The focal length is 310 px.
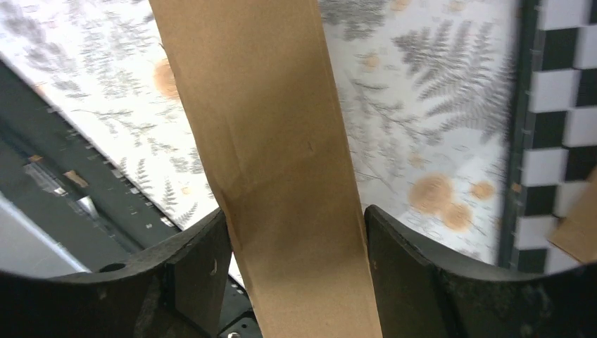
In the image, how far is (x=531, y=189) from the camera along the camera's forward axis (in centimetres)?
30.2

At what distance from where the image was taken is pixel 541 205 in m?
0.306

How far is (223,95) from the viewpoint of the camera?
0.396 ft

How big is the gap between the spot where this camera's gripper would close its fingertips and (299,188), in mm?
22

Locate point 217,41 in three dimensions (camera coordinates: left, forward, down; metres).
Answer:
(0.032, 0.116, -0.050)

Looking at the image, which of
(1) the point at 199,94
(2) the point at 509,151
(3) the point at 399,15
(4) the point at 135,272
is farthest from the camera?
(2) the point at 509,151

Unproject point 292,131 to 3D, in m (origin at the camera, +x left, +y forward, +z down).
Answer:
(0.004, 0.125, -0.017)

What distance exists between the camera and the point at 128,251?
34.8 centimetres

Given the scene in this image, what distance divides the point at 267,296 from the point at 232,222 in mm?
41

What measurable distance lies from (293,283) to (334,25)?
23.8 cm

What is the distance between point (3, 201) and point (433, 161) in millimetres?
469

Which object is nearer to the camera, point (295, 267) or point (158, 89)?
point (295, 267)

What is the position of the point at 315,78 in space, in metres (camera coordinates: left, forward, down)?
(-0.006, 0.121, -0.037)

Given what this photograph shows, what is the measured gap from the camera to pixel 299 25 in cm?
11.6

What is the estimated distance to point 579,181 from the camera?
11.74 inches

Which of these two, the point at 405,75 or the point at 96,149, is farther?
the point at 96,149

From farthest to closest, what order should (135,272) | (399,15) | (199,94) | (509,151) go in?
(509,151) → (399,15) → (199,94) → (135,272)

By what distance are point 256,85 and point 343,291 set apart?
100 mm

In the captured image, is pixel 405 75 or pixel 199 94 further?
pixel 405 75

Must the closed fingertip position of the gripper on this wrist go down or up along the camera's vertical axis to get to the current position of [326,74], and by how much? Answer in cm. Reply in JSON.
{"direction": "up", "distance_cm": 5.8}

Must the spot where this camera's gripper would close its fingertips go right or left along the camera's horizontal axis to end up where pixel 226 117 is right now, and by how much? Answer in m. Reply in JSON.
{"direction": "left", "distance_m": 0.029}

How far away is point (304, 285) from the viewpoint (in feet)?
0.467

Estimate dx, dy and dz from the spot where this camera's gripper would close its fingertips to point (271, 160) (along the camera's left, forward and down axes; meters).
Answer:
(0.012, -0.022, -0.023)

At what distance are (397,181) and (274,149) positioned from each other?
0.228 meters

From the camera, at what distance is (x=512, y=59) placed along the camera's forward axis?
287 mm

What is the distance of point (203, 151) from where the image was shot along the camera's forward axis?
0.127 metres

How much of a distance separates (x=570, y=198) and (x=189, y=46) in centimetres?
37.3
